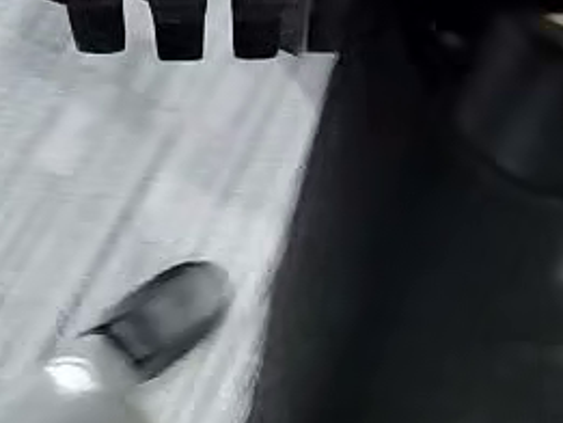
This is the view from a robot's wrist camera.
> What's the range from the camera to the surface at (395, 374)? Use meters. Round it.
About 0.07m from the camera.
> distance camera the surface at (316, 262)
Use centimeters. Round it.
I'd estimate 7cm.
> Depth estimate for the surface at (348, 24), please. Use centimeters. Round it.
Around 6cm.
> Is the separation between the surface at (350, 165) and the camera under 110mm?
Yes
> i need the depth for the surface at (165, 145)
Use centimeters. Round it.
I'd estimate 65cm.
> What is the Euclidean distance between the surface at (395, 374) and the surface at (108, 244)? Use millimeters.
The distance is about 576mm.
